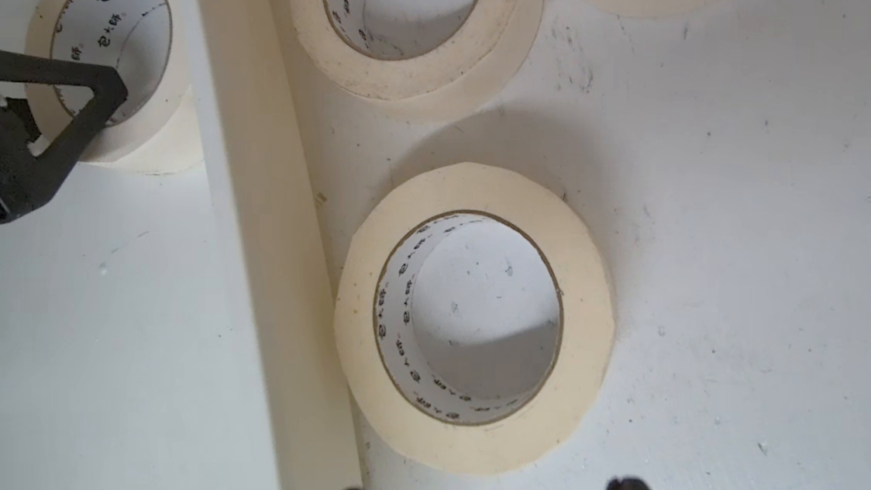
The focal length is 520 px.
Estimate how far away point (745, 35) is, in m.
0.226
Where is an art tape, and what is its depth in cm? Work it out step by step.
Location: (467, 415)
Opposite edges: (340, 284), (609, 355)
Size in pixels = sqrt((609 - 340)^2 + (355 - 284)^2) = 278 px
Actual size ≈ 11.4 cm
Depth = focal length * actual size / size in pixels = 520 * 11.4 / 278 = 21.3 cm
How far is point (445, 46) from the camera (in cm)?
22.1
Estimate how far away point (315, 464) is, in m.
0.191
